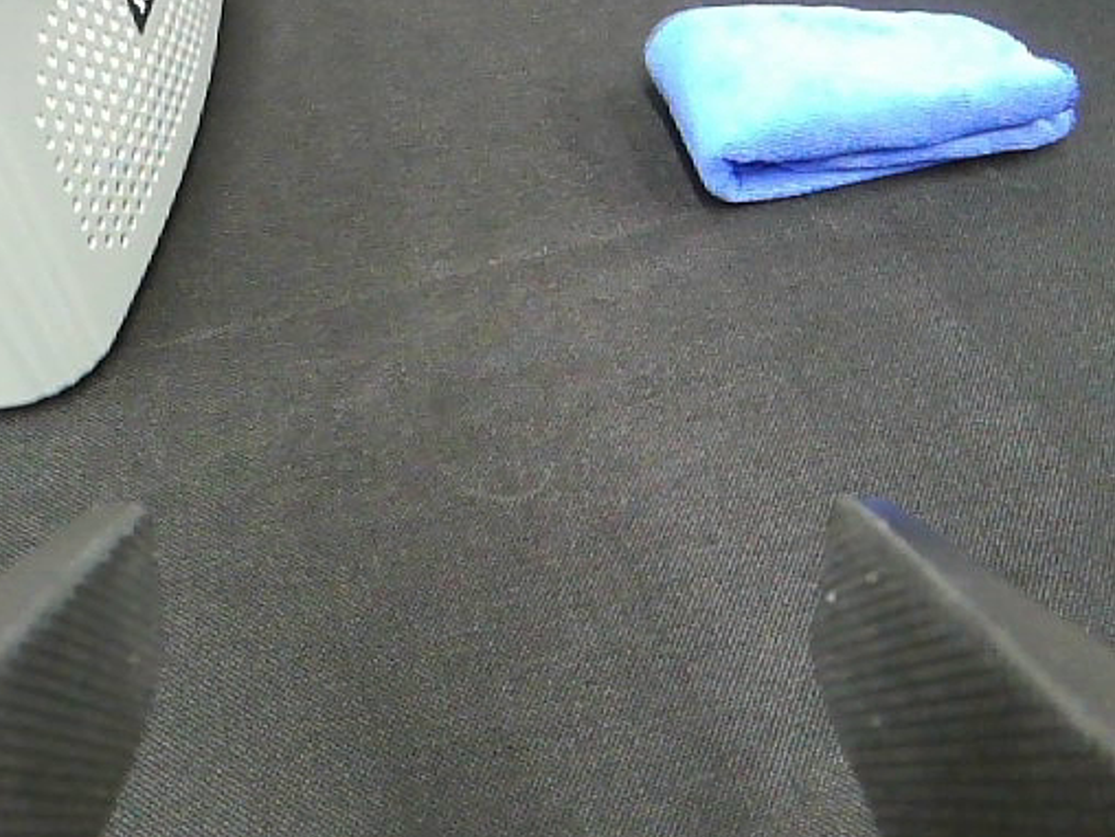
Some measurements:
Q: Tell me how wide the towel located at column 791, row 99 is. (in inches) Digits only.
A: 3.2
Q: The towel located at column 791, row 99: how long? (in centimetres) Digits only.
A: 17.9
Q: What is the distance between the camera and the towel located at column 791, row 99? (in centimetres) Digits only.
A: 47.1
